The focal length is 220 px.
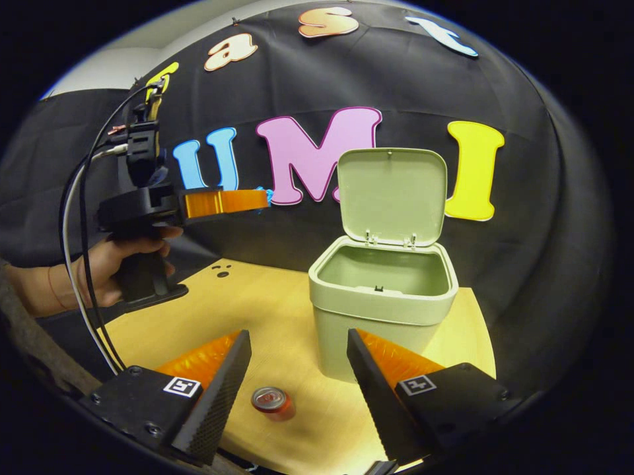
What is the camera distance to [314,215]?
626mm

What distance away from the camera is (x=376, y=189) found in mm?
353

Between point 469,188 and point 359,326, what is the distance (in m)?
0.483

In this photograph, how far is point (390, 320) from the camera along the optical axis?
0.217 meters

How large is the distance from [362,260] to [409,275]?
0.351ft

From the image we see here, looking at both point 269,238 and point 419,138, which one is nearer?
point 419,138

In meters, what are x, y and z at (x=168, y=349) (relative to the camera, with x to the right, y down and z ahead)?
(-0.366, 0.319, 0.364)

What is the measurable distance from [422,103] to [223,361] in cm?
61.8

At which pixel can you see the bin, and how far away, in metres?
[379,310], 0.218 metres

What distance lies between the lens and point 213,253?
2.929 feet

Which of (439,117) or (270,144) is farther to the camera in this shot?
(270,144)

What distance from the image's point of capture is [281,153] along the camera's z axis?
55.0 cm

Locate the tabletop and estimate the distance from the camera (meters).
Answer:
(271, 316), 0.539 meters

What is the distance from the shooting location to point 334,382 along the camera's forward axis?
0.324 metres

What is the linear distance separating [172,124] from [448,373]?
930mm

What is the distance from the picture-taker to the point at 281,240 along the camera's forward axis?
71.9 centimetres

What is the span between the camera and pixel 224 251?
85.0cm

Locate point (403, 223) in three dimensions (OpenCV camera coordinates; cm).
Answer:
(15.6, -2.9, 36.4)

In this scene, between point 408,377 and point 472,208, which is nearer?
point 408,377
